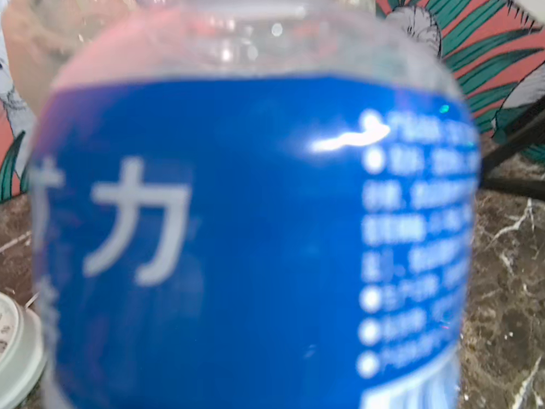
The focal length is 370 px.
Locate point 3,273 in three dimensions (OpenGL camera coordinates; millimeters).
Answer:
(-333, -79, -441)

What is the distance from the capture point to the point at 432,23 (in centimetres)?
72.4

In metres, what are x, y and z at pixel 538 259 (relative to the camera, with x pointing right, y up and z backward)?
(0.335, -0.065, -0.480)

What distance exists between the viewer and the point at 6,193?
0.555 m

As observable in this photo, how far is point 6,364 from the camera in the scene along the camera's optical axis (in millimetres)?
323

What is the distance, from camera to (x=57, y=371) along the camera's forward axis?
48mm

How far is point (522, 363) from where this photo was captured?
1.276ft

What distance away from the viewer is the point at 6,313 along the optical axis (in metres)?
0.360

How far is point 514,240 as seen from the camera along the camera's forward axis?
0.501 metres

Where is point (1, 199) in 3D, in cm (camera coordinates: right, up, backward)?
(-42.2, 0.7, -55.6)

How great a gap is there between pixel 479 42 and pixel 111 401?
0.797 meters

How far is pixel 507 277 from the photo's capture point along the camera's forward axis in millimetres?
461

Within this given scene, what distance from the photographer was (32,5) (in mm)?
264
